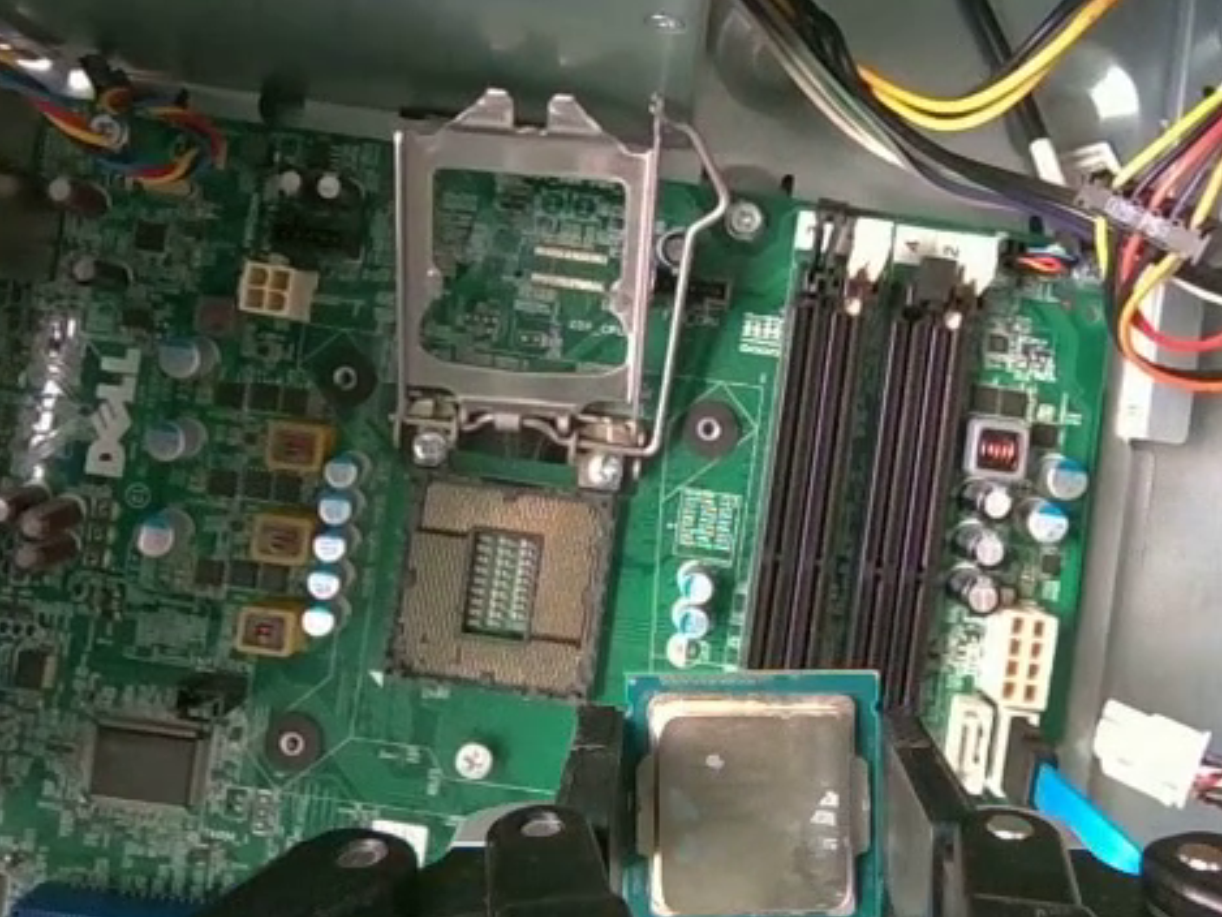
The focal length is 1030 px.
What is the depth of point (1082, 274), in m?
0.213
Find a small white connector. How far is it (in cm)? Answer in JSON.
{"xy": [1145, 751], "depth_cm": 20.8}
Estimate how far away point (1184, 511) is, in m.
0.228
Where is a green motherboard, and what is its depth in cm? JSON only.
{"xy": [149, 673], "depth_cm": 20.7}
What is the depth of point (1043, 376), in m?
0.213
